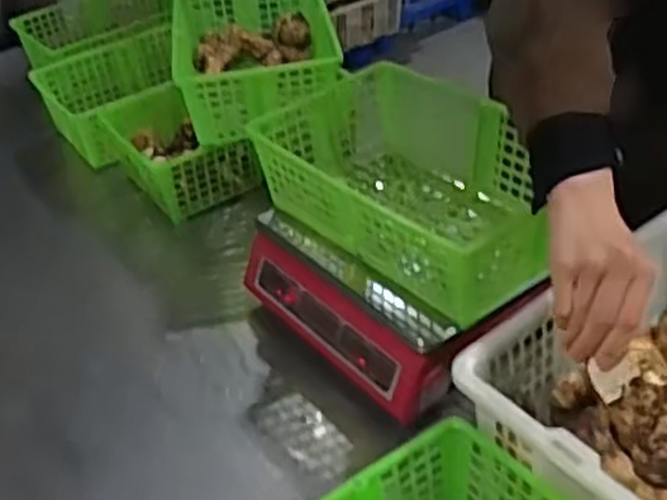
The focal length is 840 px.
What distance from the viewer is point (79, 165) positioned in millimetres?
1328

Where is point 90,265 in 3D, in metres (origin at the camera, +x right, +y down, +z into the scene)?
(-0.324, 0.020, 1.104)

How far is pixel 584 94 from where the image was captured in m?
0.703

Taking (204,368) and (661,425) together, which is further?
(204,368)

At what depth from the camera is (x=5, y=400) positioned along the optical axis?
94.5cm

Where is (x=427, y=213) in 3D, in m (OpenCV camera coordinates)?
(0.100, -0.039, 0.909)

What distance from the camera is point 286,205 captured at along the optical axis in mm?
927

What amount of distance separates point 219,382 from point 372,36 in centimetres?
217.7

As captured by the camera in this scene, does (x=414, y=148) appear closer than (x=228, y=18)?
Yes

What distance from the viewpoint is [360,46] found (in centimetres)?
287.0

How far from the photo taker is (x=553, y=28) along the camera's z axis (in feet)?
2.353

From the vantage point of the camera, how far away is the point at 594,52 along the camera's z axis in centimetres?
71.6

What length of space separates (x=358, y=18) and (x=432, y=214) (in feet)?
6.830

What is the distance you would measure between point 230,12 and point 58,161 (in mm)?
364

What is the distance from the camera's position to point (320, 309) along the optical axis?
0.887m

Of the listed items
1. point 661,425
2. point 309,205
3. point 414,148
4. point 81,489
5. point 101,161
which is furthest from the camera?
point 101,161

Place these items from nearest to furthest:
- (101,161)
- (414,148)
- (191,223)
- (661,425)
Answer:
(661,425) < (414,148) < (191,223) < (101,161)

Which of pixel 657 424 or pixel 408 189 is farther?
pixel 408 189

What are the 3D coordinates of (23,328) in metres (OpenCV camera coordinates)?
(-0.378, 0.095, 1.004)

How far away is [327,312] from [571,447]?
0.350 meters

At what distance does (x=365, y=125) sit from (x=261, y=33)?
0.342m

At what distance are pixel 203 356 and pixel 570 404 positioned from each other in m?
0.409

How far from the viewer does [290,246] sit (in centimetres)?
93.5
